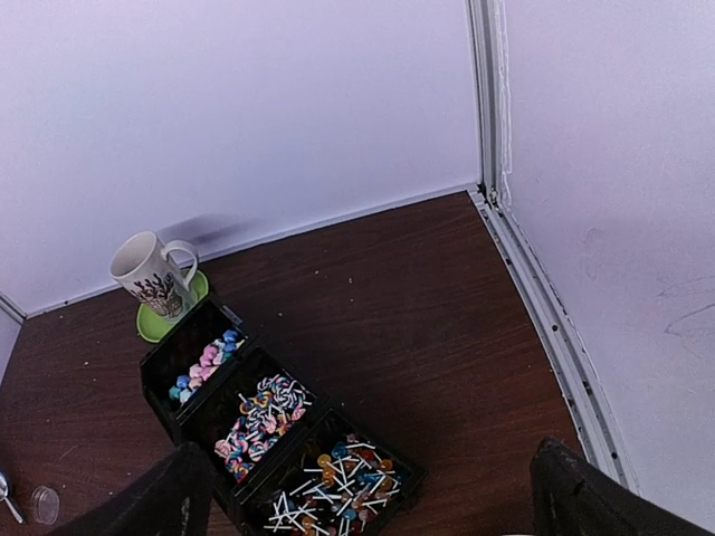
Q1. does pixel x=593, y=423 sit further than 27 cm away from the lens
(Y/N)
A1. Y

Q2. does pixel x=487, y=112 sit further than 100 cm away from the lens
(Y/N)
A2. N

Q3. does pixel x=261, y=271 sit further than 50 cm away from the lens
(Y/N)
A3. Y

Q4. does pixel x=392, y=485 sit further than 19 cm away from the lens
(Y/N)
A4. Y

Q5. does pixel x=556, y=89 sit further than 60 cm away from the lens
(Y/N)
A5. N

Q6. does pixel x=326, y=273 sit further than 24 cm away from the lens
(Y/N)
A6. Y

